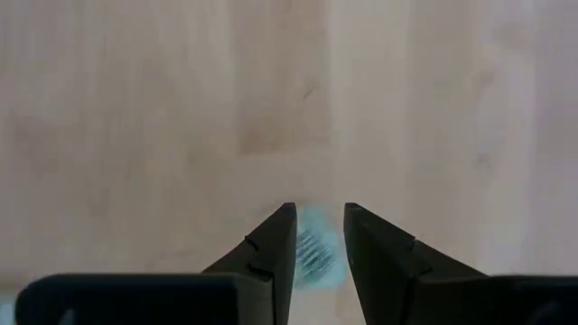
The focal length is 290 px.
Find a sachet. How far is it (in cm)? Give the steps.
Pixel: (315, 248)
Edge pixels: (320, 206), (320, 288)
Size in the image = 288 − 206 = 82 px
Actual size ≈ 4.8 cm
Distance = focal length × actual size / size in the image = 290 × 4.8 / 82 = 17.0 cm
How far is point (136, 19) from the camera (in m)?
0.13
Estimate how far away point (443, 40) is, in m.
0.17
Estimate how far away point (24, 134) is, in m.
0.12
